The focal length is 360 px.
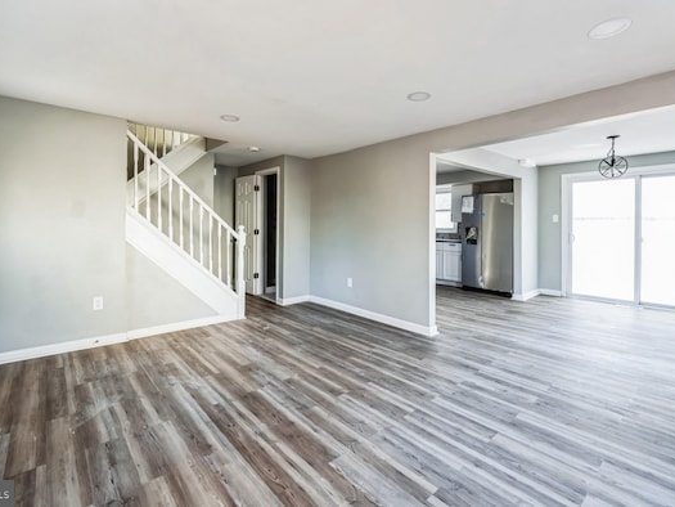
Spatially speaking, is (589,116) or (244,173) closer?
(589,116)

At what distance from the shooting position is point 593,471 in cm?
177

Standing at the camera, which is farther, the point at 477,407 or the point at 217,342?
the point at 217,342

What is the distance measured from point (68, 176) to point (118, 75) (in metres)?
1.30

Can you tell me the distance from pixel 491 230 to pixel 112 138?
19.0ft

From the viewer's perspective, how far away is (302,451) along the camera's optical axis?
1.95 meters

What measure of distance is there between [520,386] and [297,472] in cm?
188

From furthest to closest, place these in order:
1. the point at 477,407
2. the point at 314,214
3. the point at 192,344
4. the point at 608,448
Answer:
1. the point at 314,214
2. the point at 192,344
3. the point at 477,407
4. the point at 608,448

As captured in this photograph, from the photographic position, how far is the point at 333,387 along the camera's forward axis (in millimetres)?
2720

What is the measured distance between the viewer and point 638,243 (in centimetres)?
547

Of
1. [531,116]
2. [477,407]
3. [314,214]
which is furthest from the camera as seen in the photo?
[314,214]

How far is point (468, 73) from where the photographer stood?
2514 millimetres

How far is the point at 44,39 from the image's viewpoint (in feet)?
7.13

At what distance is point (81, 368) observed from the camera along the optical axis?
304cm

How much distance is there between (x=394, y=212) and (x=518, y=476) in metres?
3.15

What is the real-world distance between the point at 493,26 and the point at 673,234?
17.4ft

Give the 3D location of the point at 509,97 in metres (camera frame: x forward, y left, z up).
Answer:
(2.89, -1.40, 1.27)

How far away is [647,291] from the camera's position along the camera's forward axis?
17.7 ft

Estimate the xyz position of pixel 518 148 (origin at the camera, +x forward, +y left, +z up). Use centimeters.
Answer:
(499, -255, 148)

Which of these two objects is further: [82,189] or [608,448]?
[82,189]

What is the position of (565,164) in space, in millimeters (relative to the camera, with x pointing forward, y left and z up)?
(6112, -3933, 1545)

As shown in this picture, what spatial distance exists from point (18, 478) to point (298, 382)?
163 cm

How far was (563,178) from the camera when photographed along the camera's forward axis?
616 centimetres
